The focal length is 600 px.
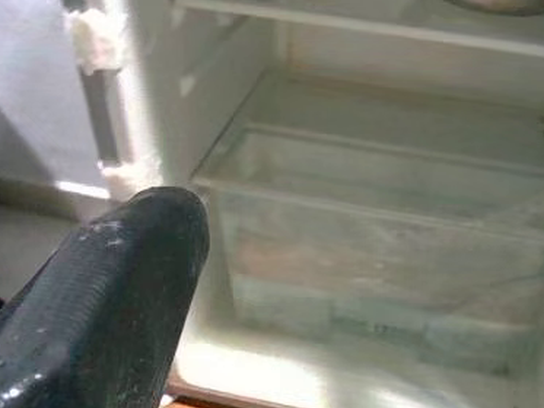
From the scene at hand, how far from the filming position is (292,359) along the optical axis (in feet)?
2.231

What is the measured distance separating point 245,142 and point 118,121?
0.231 meters

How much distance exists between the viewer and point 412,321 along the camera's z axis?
640 millimetres

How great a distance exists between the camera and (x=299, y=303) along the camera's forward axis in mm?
668

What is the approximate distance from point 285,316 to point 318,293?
2.44 inches

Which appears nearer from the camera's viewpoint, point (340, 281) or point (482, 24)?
point (482, 24)

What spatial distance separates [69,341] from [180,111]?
475 millimetres

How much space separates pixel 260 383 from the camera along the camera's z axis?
2.166ft

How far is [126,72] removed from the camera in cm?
43.6

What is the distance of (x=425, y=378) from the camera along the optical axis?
25.68 inches

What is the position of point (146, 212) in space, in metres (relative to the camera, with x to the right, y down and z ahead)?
(-0.017, 0.001, 0.085)

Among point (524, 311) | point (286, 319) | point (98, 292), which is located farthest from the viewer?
point (286, 319)

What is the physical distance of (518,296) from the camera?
0.571 meters

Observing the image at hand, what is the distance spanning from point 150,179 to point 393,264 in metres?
0.250

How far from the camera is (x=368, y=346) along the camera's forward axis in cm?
68.1

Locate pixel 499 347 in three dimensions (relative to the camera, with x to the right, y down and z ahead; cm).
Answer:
(24.8, 15.8, 62.9)

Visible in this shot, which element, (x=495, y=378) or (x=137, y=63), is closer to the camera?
(x=137, y=63)

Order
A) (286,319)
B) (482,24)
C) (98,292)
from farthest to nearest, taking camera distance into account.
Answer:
(286,319) > (482,24) > (98,292)

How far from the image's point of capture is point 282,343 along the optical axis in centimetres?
69.4

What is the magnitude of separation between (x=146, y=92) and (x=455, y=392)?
1.479 ft

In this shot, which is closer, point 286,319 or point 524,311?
point 524,311

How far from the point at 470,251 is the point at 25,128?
84.9 cm

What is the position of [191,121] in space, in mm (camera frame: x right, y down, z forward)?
(-72, -75, 550)
